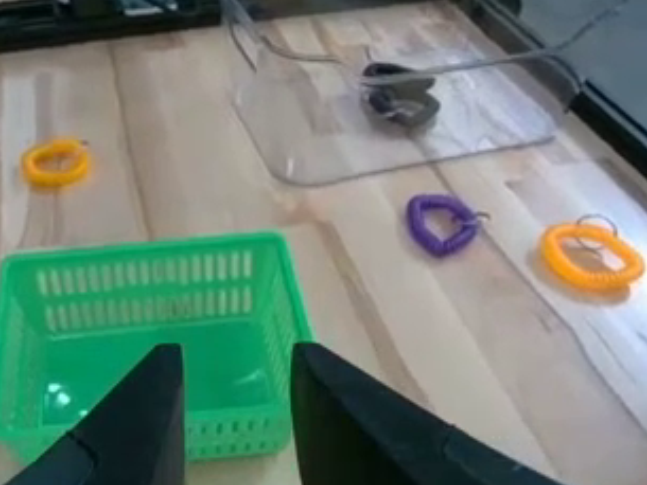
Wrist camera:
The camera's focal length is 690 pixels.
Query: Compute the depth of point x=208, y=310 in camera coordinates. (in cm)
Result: 39.1 cm, roughly.
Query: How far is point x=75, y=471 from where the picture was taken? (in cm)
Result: Roughly 6.1 cm.
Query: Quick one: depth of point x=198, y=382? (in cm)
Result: 36.6 cm, roughly.
